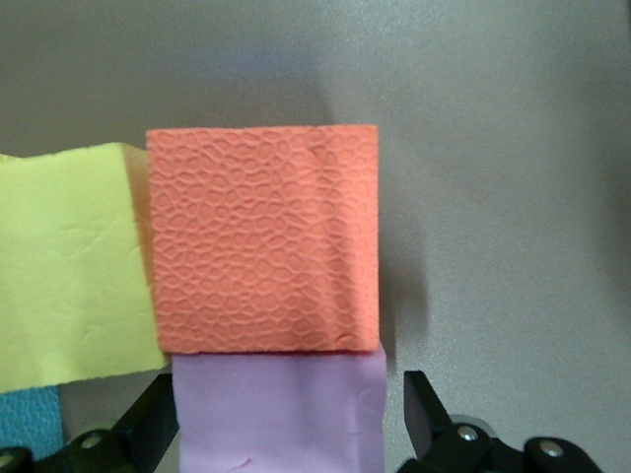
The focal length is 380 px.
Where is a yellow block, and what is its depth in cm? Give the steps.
Pixel: (77, 305)
Endpoints: (61, 152), (84, 378)
Apparent size = √((84 − 61)² + (378 − 152)²) = 227 px
Actual size ≈ 6.3 cm
Distance = focal length × actual size ÷ apparent size = 380 × 6.3 ÷ 227 = 10.5 cm
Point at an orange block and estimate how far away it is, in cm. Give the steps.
Pixel: (263, 212)
Endpoints: (262, 128), (265, 351)
Apparent size = √((265 − 262)² + (351 − 128)²) = 223 px
Actual size ≈ 5.8 cm
Distance = focal length × actual size ÷ apparent size = 380 × 5.8 ÷ 223 = 9.9 cm
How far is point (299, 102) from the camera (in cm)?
15.7
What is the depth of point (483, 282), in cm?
16.4
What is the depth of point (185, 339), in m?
0.103
